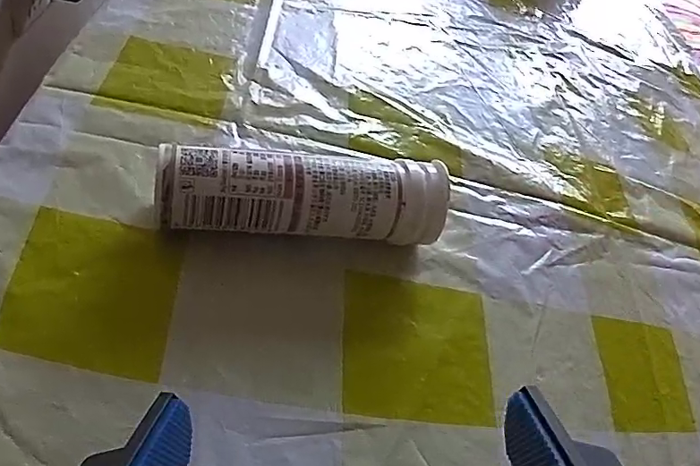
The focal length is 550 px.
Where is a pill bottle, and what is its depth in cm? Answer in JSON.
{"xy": [221, 190], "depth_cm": 16.8}
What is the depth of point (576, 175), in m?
0.280
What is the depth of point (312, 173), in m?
0.178
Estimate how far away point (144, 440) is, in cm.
9.5
